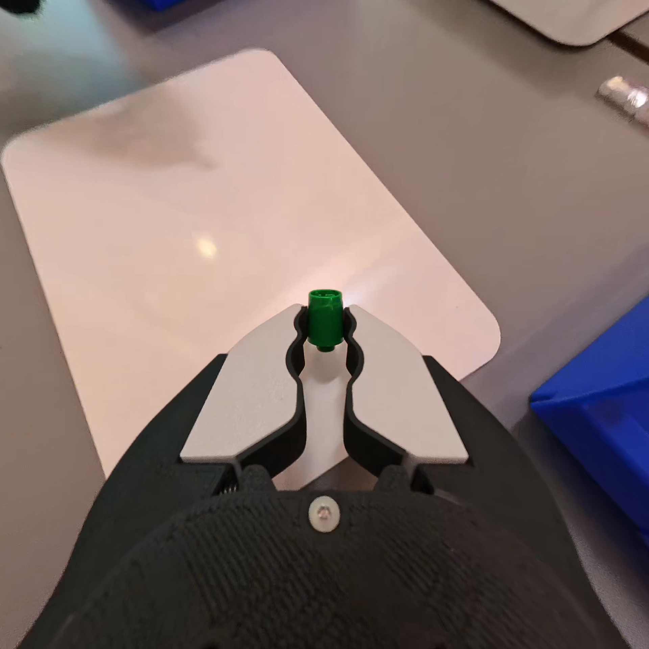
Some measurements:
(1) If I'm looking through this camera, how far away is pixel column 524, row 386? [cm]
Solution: Roughly 15.6 centimetres.
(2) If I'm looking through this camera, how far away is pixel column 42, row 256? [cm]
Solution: Roughly 17.9 centimetres.
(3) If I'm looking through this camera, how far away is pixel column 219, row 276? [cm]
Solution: Roughly 17.6 centimetres.
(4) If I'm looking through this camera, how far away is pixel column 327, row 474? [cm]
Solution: Roughly 14.2 centimetres.
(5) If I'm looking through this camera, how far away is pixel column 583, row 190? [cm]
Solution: Roughly 19.8 centimetres.
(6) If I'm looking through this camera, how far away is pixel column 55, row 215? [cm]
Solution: Roughly 18.9 centimetres.
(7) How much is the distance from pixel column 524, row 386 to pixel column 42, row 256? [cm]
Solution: Roughly 31.2 centimetres.
